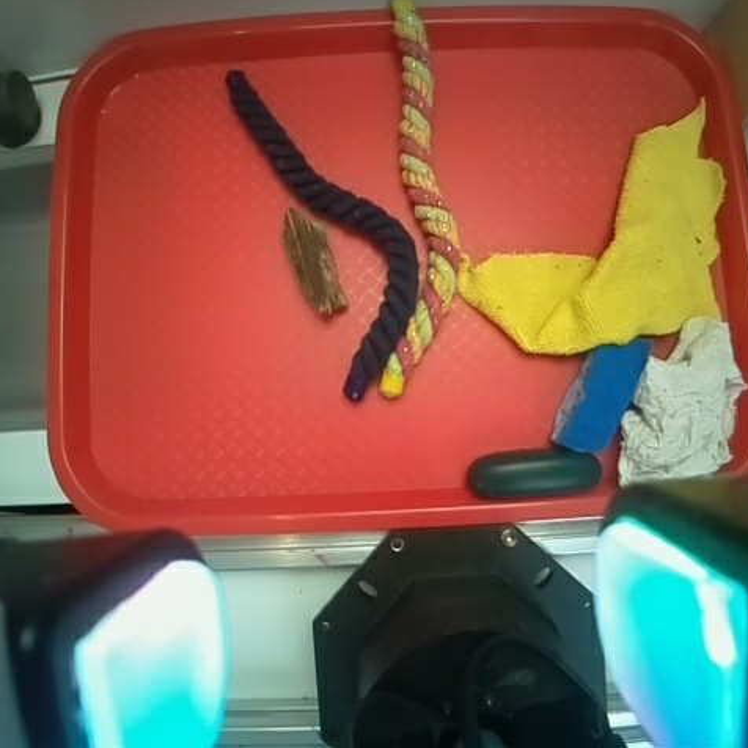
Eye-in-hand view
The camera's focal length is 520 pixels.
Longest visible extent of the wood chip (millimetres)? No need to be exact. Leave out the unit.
66
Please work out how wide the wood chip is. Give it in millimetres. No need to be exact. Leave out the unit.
23
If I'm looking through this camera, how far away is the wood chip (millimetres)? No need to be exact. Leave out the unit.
287
